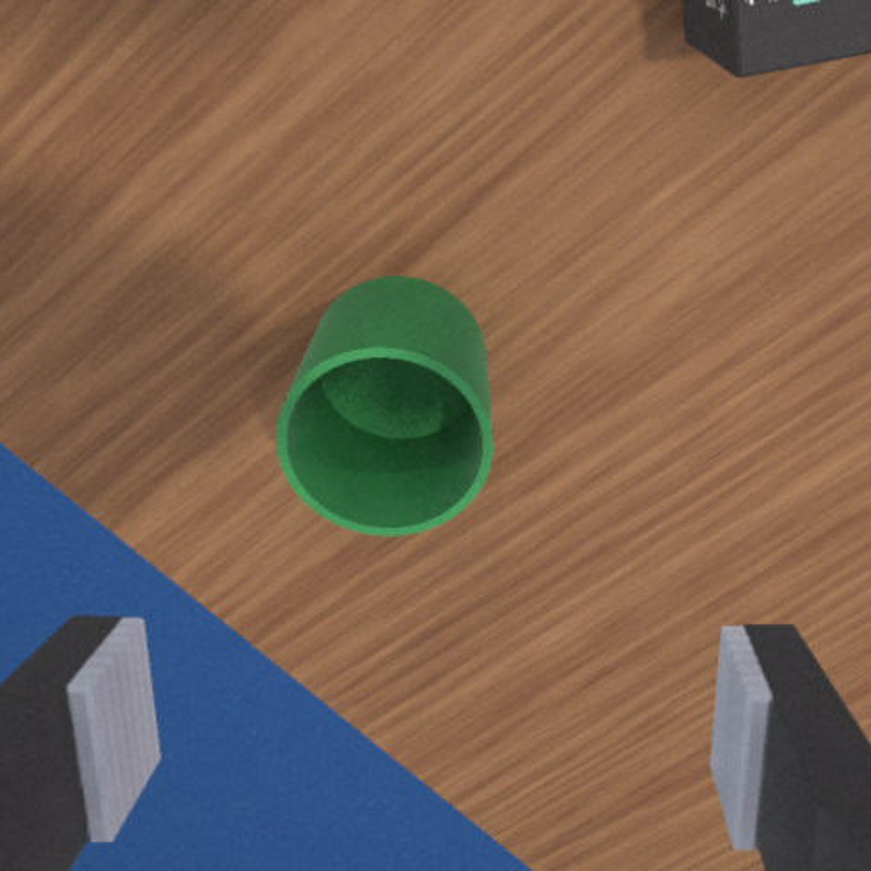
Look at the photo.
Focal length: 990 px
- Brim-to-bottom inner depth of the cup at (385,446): 46 millimeters
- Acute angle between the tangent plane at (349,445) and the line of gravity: 2°
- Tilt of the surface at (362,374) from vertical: 90°
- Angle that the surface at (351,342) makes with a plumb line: 1°
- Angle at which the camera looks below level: 61°
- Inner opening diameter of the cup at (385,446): 49 millimeters
